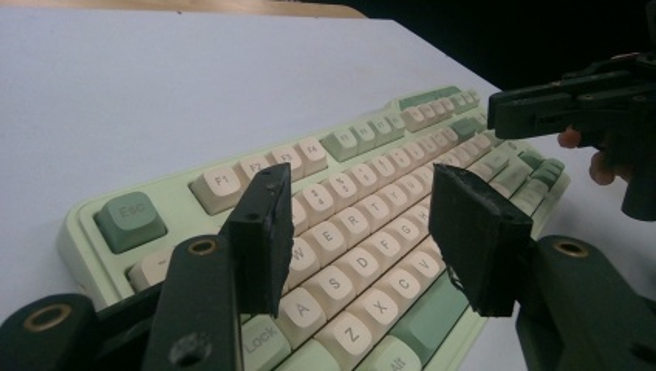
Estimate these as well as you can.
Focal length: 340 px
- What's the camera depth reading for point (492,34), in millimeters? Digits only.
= 633
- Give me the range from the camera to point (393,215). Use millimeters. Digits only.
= 186
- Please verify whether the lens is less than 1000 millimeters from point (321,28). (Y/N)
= Y.
